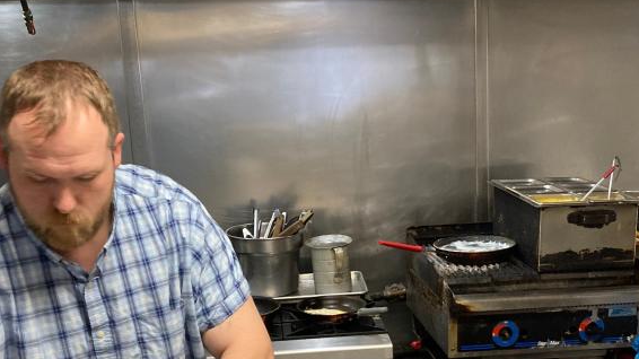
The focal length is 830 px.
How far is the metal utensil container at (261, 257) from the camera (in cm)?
292.2
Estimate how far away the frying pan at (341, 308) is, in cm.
293.8
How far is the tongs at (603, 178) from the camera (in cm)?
292.4
